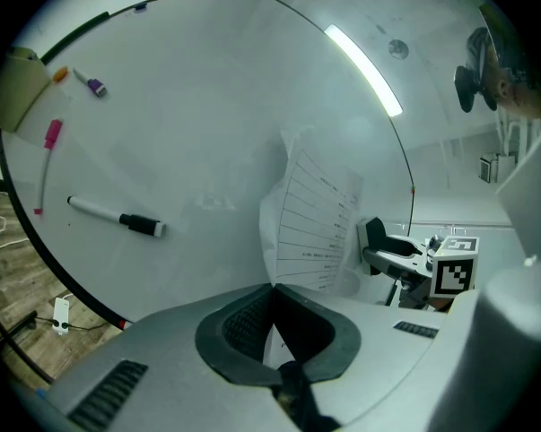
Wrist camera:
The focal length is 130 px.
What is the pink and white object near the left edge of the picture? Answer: It is a marker pen.
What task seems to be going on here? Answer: The grippers seem to be handling a sheet of lined paper on the white table.
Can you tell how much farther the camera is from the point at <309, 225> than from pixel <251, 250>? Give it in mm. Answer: 29 mm
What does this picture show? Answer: A fisheye view from a gripper over a round white table holding several markers and a sheet of lined paper, with another robotic gripper bearing a black-and-white square tag on the right.
